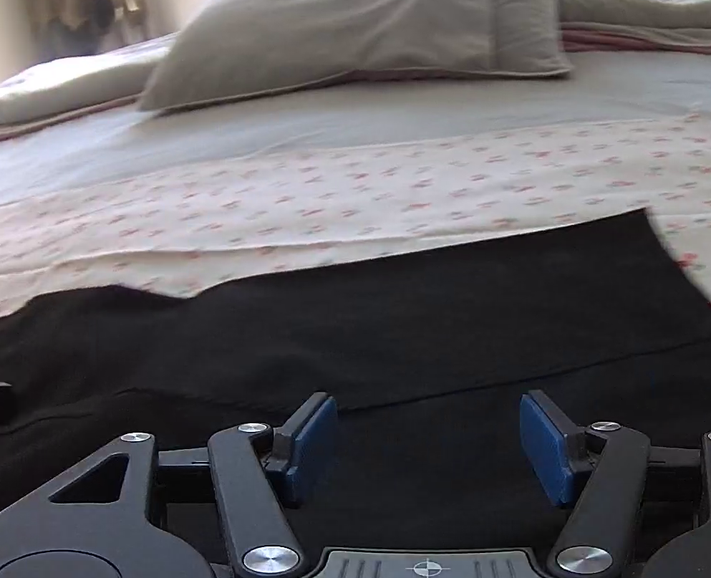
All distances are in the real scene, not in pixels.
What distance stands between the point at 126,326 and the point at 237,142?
0.336 metres

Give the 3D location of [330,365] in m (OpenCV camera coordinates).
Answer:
(-0.012, 0.035, 0.248)

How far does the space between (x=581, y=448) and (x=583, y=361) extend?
0.458 feet

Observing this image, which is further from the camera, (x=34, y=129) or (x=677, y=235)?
(x=34, y=129)

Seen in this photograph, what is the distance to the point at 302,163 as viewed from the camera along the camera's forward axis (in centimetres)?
49.8

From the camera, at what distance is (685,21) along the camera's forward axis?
737 mm

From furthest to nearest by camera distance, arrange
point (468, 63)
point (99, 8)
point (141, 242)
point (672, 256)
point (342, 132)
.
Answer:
point (99, 8)
point (468, 63)
point (342, 132)
point (141, 242)
point (672, 256)

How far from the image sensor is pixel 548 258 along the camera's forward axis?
0.947 ft

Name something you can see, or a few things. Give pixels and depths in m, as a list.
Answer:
- cherry-print cloth (429,182): 0.415 m

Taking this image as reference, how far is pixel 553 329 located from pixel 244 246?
219mm

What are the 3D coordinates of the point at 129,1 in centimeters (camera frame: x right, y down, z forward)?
(-104.5, -124.1, 198.2)

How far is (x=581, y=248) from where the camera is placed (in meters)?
0.289

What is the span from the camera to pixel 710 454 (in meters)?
0.072

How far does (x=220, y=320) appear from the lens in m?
0.295

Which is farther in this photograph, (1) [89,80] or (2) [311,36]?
(1) [89,80]

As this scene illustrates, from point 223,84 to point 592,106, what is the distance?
0.536 m

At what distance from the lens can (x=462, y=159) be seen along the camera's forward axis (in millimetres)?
450

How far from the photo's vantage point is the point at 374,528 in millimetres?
172
